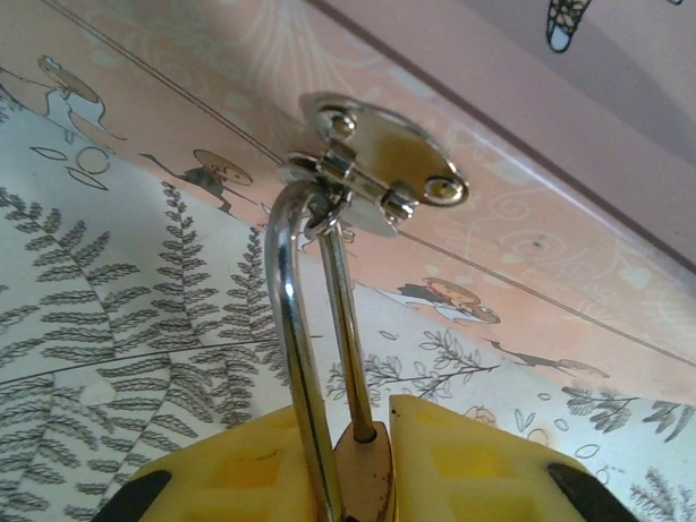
<question>For this image, determine the depth of the silvery hasp plate at (380, 167). (in m)</question>
<answer>Seen from the camera, the silvery hasp plate at (380, 167) lies at a depth of 0.060 m.</answer>
<question>For this image, determine the depth of the spot at pixel (516, 197). (in m)</question>
<answer>Seen from the camera, the spot at pixel (516, 197) lies at a depth of 0.058 m.</answer>
<question>For this image, determine the depth of the spot at pixel (560, 217). (in m)</question>
<answer>Seen from the camera, the spot at pixel (560, 217) lies at a depth of 0.058 m.</answer>
<question>For this image, determine the depth of the spot at pixel (52, 259). (in m)</question>
<answer>Seen from the camera, the spot at pixel (52, 259) lies at a depth of 0.106 m.</answer>
<question>For this image, determine the depth of the spot at pixel (133, 487). (in m)</question>
<answer>Seen from the camera, the spot at pixel (133, 487) lies at a depth of 0.061 m.</answer>
<question>For this image, determine the depth of the spot at pixel (36, 390). (in m)</question>
<answer>Seen from the camera, the spot at pixel (36, 390) lies at a depth of 0.101 m.</answer>
<question>Estimate depth: the spot at pixel (43, 365). (in m)</question>
<answer>The estimated depth of the spot at pixel (43, 365) from the camera is 0.102 m.</answer>
